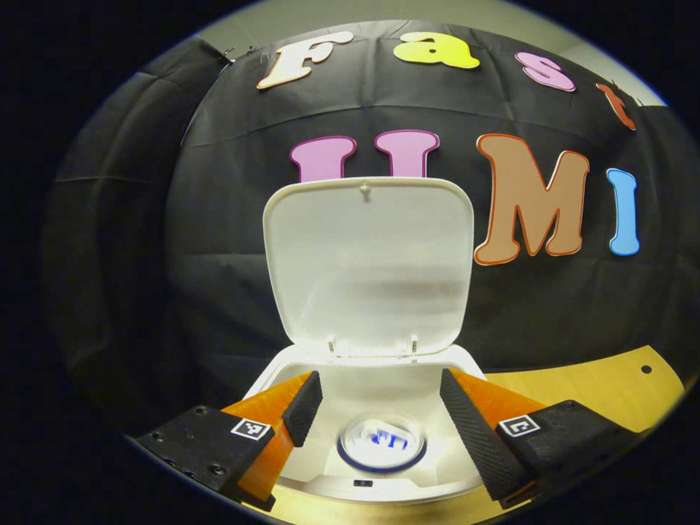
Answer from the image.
Depth check: is the spot at pixel (291, 99) in front of the spot at pixel (257, 418) from the camera's point of view?
No.

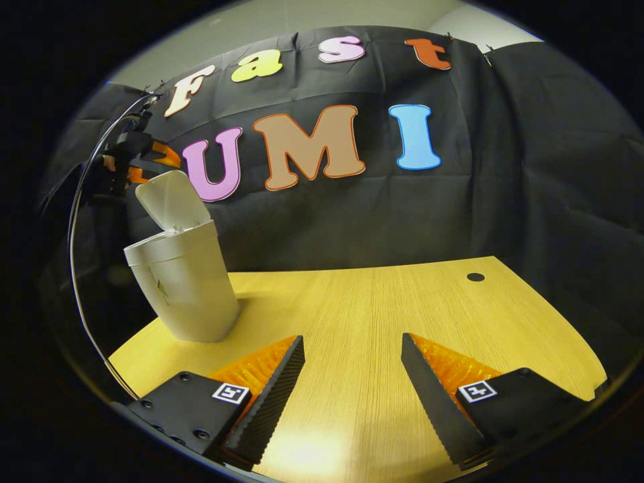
Depth check: is the white plastic desktop bin at (183, 285) in front of the pale wooden tabletop at (394, 302) from the camera's point of view?
Yes.

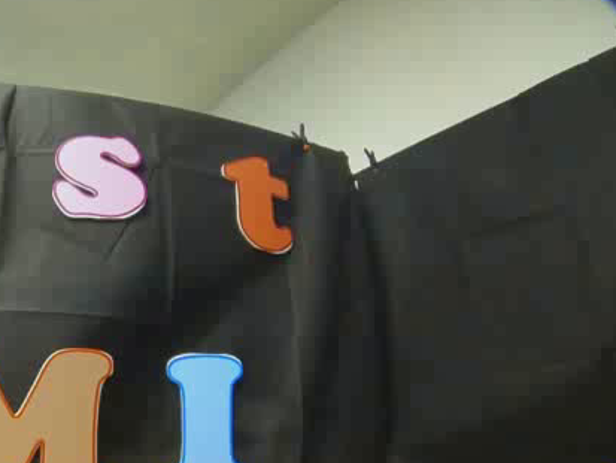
Depth check: is the spot at pixel (106, 121) in front of the spot at pixel (18, 366) from the camera's point of view?
No.

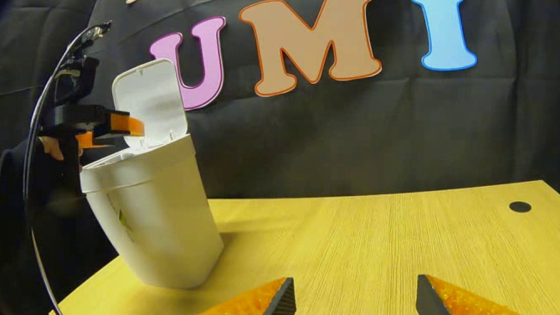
Depth check: is the bin at (152, 227) in front of the spot at pixel (198, 42) from the camera's point of view?
Yes.

